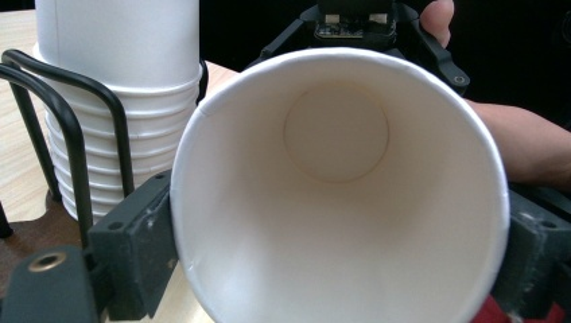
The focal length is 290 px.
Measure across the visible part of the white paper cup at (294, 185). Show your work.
Physical size ≈ 7.5 cm
Endpoints: (171, 185), (505, 185)
Size in the image = 505 - 171 = 334 px
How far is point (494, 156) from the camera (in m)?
0.062
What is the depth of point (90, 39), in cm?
13.8
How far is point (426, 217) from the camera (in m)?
0.087
